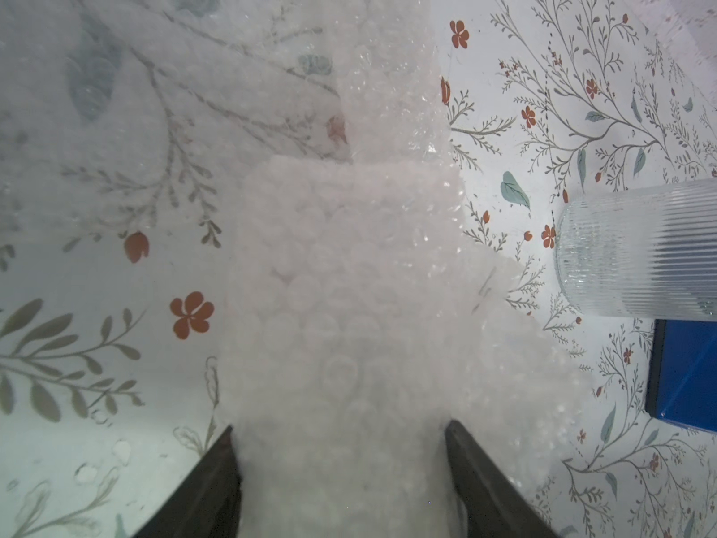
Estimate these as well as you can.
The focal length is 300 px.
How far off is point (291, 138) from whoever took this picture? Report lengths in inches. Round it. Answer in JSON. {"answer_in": 5}
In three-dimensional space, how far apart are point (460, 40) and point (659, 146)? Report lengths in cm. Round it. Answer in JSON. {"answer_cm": 23}
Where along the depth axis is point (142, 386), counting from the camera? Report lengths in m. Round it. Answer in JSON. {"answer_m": 0.11}
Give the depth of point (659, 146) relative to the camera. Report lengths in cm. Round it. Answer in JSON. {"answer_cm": 27}
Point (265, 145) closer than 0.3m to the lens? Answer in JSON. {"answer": true}
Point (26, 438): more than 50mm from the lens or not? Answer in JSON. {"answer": true}
